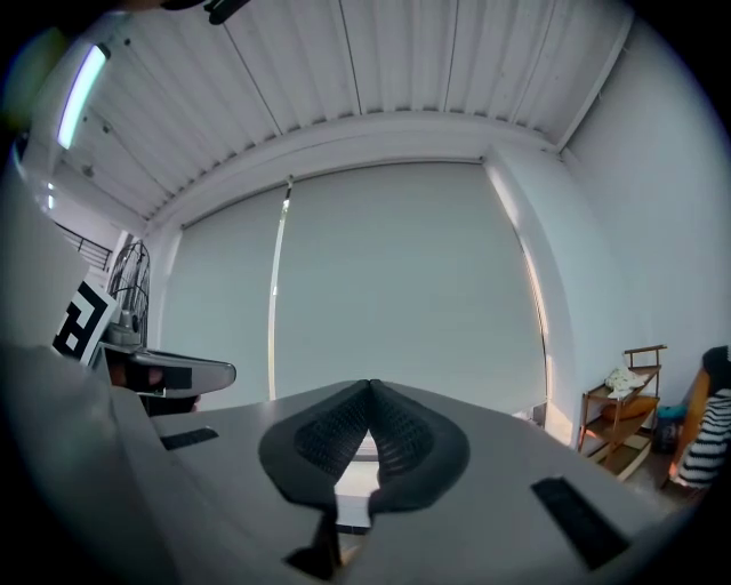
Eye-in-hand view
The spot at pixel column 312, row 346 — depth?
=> 43.0 inches
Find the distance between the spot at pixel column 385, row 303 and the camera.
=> 43.6 inches
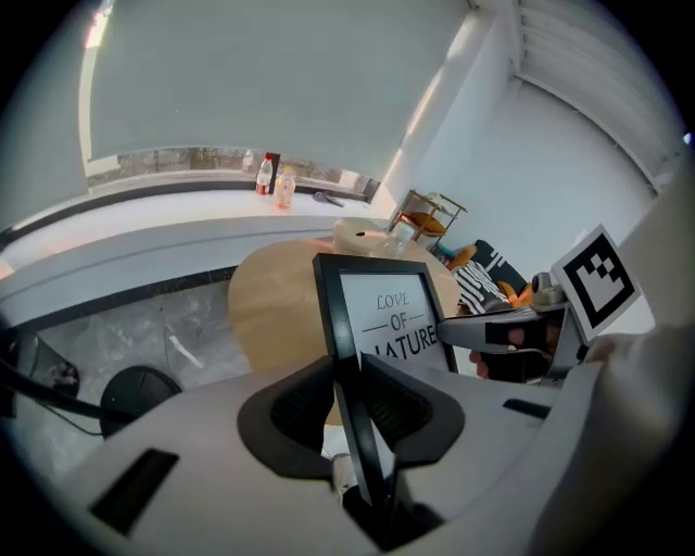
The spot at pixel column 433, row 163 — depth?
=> 48.8 inches
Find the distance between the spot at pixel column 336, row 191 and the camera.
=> 50.2 inches
